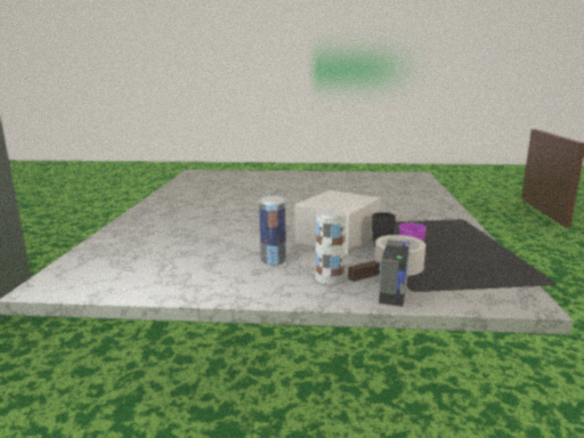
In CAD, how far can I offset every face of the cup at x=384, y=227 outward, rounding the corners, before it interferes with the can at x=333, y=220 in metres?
0.156 m
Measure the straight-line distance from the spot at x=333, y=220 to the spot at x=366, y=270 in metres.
0.134 m
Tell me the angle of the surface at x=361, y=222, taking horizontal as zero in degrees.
90°
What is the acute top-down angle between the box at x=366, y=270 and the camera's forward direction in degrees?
60°
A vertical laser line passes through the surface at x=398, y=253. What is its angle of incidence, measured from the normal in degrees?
0°
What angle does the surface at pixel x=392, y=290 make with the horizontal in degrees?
90°
